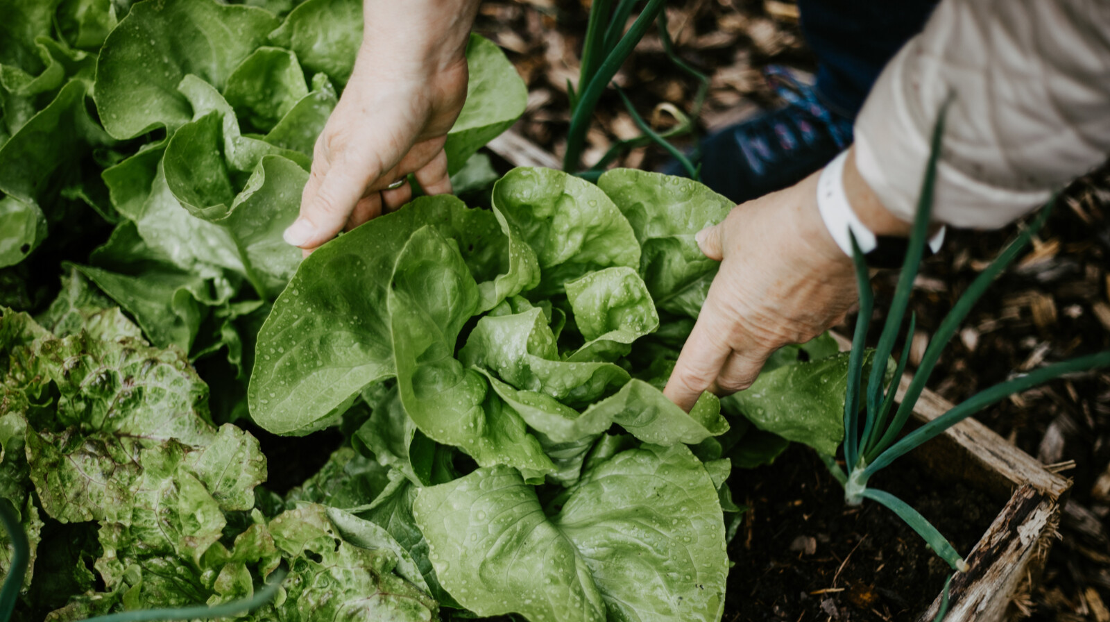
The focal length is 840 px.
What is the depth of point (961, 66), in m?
0.36
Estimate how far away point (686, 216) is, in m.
0.55
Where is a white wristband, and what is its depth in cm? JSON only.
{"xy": [846, 214], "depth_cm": 41.1}
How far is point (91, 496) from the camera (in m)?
0.52
